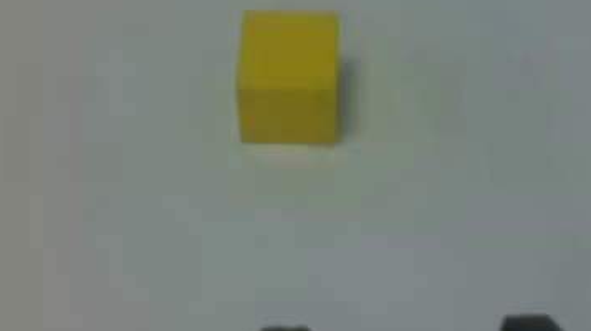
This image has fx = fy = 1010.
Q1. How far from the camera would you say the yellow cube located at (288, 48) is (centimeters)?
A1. The camera is 40.1 centimeters from the yellow cube located at (288, 48).

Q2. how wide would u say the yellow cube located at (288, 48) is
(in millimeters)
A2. I'd say 39 millimeters.

